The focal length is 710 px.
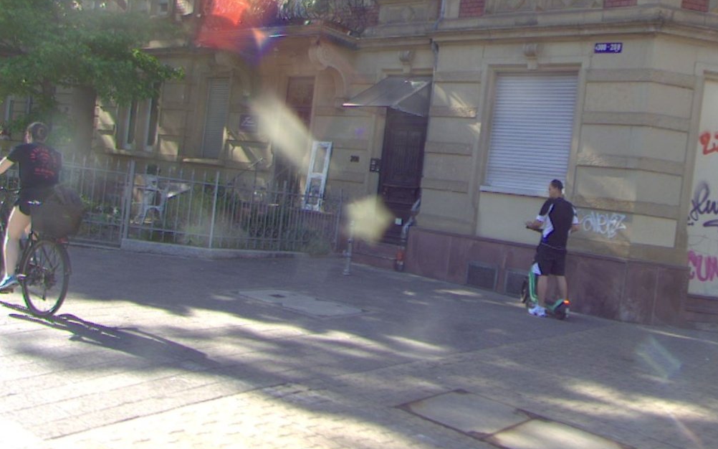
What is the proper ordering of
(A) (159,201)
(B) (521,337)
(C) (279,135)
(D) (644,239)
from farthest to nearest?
(A) (159,201) → (C) (279,135) → (D) (644,239) → (B) (521,337)

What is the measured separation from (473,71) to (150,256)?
20.0 ft

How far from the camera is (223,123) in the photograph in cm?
1767

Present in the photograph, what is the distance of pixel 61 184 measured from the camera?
272 inches

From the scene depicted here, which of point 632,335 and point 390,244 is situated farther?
point 390,244

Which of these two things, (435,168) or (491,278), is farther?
(435,168)

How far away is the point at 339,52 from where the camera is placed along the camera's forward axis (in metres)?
14.2

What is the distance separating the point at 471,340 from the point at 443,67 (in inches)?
255

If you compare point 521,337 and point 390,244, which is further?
point 390,244

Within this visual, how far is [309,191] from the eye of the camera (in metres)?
14.9

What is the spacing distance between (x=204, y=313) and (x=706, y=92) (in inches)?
308

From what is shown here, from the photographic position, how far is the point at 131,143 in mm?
20482

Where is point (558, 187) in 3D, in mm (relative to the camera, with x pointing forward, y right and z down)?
(9735, 2823, -500)

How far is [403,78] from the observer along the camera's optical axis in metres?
13.6

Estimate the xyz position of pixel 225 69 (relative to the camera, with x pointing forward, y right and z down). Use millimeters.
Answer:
(16053, -2878, -3267)

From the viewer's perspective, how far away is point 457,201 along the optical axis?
12.3 m

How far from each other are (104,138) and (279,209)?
920 centimetres

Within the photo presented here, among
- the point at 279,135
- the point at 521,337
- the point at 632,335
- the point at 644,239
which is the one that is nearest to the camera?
the point at 521,337

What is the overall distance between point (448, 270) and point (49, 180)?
273 inches

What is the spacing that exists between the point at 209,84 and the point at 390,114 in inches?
237

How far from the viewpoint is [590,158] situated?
416 inches

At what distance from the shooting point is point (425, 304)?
31.5 feet

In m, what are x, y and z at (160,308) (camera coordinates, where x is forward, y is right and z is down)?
(7.82, -2.07, 0.85)
